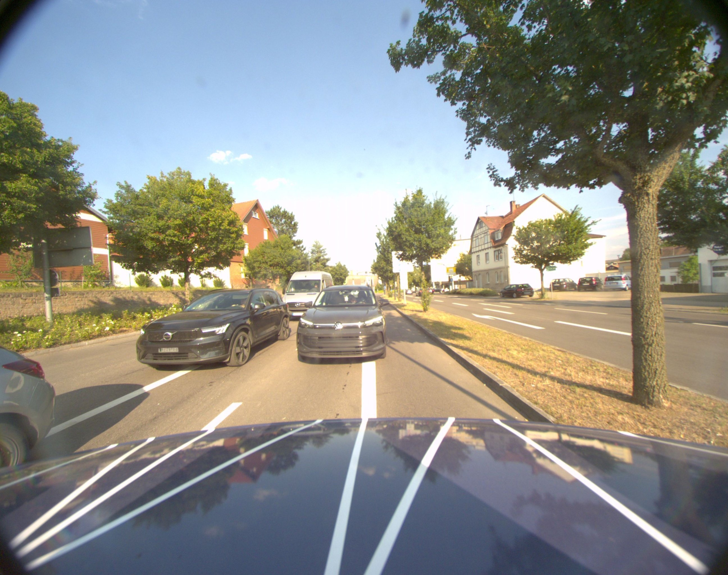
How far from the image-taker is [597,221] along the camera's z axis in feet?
64.0

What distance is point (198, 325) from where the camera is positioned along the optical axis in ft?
16.2

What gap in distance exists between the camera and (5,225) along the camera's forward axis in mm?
6659

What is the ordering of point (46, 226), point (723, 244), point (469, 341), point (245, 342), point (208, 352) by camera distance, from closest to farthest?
1. point (208, 352)
2. point (245, 342)
3. point (469, 341)
4. point (46, 226)
5. point (723, 244)

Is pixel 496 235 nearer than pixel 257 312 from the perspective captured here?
No

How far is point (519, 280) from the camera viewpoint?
32442 millimetres

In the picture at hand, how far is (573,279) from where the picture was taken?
3250 centimetres

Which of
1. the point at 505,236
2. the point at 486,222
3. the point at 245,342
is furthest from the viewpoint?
the point at 486,222

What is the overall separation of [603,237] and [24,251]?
96209 millimetres

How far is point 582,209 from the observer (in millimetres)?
20150

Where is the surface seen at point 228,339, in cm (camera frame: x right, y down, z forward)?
(-261, 93, 488)

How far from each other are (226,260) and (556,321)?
62.9 ft

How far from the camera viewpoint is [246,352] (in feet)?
18.2

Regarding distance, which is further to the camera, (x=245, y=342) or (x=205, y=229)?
(x=205, y=229)

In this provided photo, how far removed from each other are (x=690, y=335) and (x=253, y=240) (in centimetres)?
3897

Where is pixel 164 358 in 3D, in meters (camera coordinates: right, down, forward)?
(-3.47, 1.19, 4.42)

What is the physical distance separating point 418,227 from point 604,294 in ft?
72.2

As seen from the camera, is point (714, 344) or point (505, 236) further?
point (505, 236)

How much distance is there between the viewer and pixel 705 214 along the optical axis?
36.6 ft

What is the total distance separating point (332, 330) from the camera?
470 centimetres

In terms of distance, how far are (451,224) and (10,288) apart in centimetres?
2560

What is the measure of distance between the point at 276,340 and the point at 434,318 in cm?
731

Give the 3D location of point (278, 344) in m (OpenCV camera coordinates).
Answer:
(-2.62, 1.63, 7.72)
